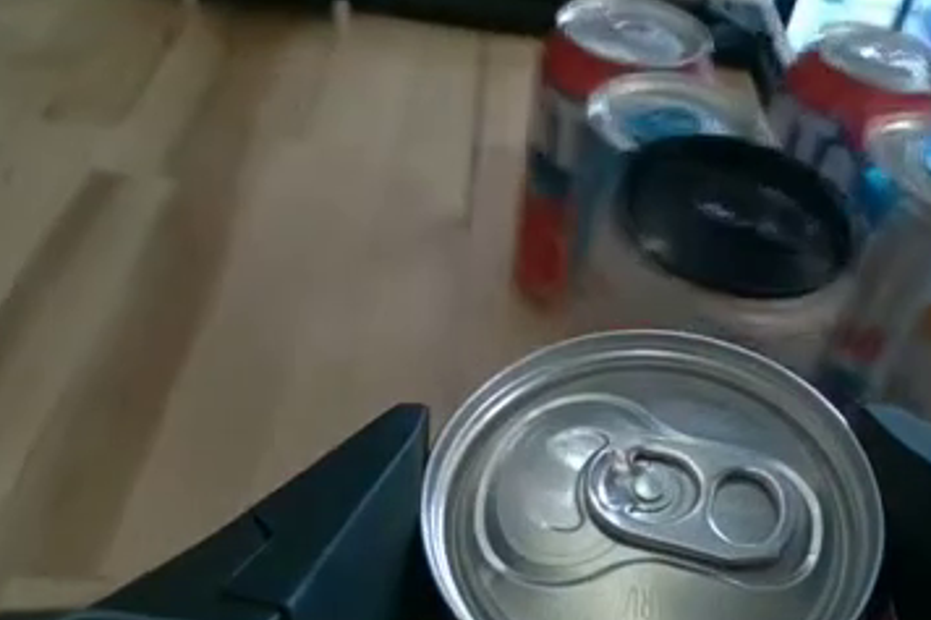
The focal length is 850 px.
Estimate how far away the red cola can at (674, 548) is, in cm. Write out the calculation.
Physical span ≈ 4.7 cm
Edge pixels: (424, 548), (882, 548)
Span in pixels = 882 - 424 = 458 px
Depth = focal length × physical span / span in pixels = 850 × 4.7 / 458 = 8.7 cm
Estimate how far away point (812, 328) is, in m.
0.172
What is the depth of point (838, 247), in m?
0.179
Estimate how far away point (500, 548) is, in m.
0.087
